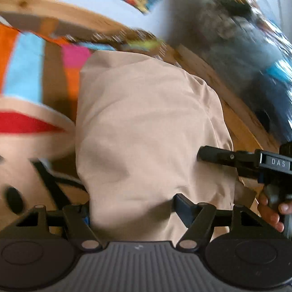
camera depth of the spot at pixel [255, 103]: 47 cm
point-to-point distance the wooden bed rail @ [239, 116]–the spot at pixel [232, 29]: 33 cm
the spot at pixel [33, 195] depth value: 19 cm
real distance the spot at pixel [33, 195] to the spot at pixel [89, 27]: 52 cm
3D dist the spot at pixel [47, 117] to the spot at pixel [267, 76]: 63 cm
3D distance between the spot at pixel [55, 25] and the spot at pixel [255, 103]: 69 cm
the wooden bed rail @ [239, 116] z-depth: 54 cm
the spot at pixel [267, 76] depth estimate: 41 cm
